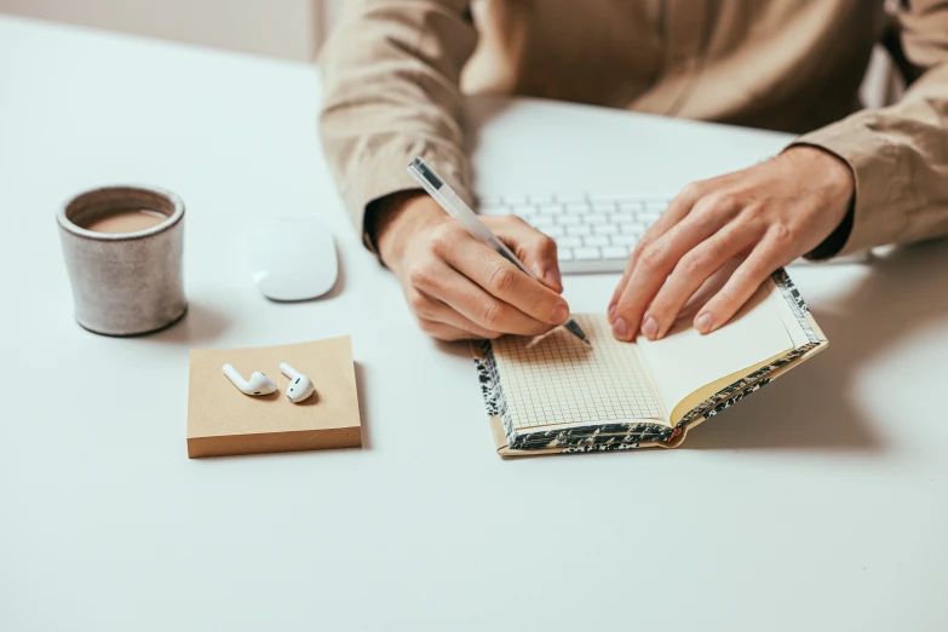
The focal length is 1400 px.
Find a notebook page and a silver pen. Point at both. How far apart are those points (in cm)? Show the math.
Notebook page: pixel (575, 378), depth ≈ 78.5 cm
Silver pen: pixel (474, 223), depth ≈ 81.9 cm
Difference across the image ≈ 10.6 cm
Depth difference = 81.9 − 78.5 = 3.4 cm
Distance = √(difference across the image² + depth difference²) = √(10.6² + 3.4²) = 11.1 cm
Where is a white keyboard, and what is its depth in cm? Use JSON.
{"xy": [585, 224], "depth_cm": 93.0}
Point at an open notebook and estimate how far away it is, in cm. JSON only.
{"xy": [638, 374], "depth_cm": 79.2}
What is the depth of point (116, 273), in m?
0.778
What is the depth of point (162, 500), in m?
0.713
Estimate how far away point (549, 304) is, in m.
0.793
